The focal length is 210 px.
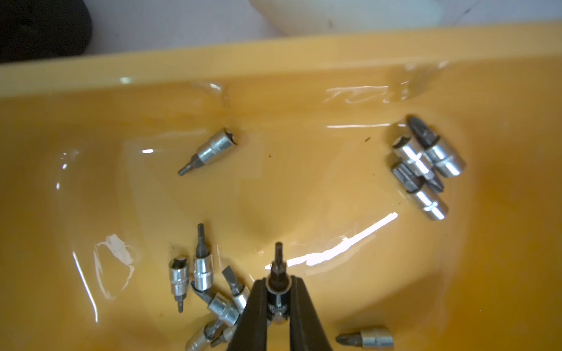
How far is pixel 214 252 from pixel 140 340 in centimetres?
8.2

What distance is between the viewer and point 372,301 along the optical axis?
12.6 centimetres

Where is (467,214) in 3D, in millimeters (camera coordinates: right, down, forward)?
(96, 19, 109)

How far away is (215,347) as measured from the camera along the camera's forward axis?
0.133 metres

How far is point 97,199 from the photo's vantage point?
4.38 inches

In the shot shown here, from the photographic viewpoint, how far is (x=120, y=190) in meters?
0.110

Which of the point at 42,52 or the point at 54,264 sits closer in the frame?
the point at 42,52

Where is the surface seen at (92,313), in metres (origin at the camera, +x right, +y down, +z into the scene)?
(-0.117, 0.080, 0.127)

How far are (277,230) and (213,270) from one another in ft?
0.142

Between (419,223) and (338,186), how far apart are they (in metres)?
0.049

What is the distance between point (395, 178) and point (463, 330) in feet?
0.287

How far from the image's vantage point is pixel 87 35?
9.2 centimetres

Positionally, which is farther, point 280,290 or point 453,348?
point 453,348

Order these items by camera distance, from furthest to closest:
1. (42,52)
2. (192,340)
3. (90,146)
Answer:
(192,340) → (90,146) → (42,52)

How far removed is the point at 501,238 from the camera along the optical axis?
3.77 inches

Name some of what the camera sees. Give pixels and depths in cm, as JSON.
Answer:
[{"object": "yellow box", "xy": [273, 51], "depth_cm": 3.8}]

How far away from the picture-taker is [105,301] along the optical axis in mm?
127

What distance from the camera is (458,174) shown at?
9.8cm
